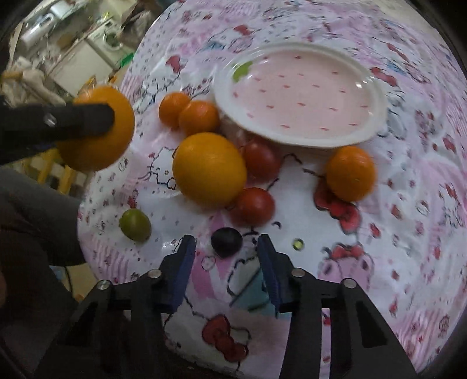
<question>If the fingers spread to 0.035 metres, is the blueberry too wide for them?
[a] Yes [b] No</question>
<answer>b</answer>
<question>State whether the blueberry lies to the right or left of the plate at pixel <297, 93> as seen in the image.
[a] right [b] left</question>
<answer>b</answer>
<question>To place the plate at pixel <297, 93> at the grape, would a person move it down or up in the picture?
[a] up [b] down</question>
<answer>b</answer>
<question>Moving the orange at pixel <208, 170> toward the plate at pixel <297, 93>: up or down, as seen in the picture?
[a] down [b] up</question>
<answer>b</answer>
